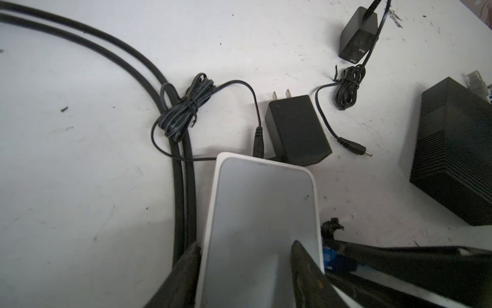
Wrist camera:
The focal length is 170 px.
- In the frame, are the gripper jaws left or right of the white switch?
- Left.
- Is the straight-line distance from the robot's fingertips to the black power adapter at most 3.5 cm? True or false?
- False.
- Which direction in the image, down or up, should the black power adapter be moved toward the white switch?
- Down.
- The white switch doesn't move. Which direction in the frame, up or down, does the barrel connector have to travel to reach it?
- Down.
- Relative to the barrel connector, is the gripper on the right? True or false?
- False.
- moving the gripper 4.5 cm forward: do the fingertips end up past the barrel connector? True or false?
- False.
